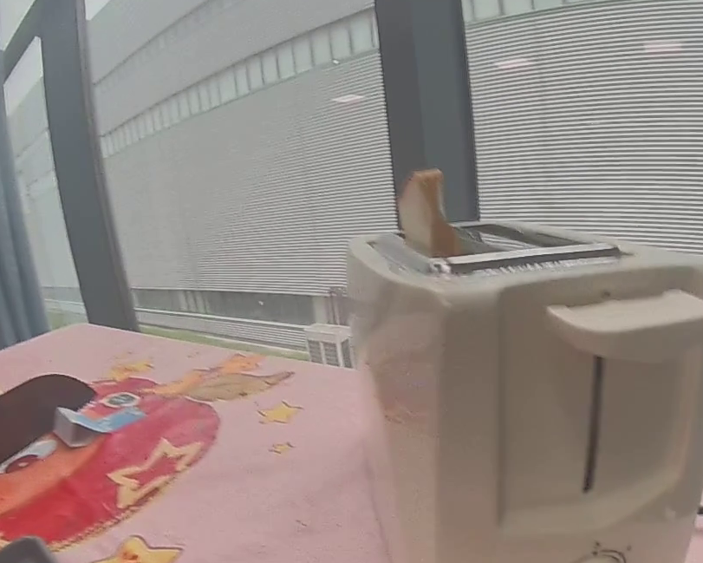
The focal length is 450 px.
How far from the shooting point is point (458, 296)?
0.12m

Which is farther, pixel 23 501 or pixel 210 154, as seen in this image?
pixel 210 154

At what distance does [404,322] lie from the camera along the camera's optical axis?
14.8 cm

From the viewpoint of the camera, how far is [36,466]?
360mm

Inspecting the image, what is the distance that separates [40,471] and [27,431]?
5.8 cm

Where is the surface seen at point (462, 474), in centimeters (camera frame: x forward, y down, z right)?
(13.0, 6.0, 3.5)

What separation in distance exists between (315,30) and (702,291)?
91.4cm

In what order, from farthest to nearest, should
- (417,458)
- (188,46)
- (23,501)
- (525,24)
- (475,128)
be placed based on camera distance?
1. (188,46)
2. (475,128)
3. (525,24)
4. (23,501)
5. (417,458)

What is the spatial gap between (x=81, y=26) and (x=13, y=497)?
181.1 cm

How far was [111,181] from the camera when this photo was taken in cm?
161.2

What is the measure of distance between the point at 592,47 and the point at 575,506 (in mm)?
639

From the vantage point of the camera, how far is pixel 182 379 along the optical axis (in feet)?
1.78

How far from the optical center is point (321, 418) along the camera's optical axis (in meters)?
0.40

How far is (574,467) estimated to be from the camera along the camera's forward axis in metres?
0.13

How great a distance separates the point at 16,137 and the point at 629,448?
270.6 cm

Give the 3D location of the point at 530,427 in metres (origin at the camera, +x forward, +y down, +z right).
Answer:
(0.127, 0.044, 0.055)

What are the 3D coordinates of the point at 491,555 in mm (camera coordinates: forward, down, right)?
(135, 95, 49)

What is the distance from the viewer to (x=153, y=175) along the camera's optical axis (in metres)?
1.40

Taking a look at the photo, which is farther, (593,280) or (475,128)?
(475,128)

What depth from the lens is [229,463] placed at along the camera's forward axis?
1.119ft

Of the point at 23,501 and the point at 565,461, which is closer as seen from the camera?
the point at 565,461

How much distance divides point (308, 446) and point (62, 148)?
1.66 metres

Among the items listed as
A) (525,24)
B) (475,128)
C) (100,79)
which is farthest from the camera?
(100,79)
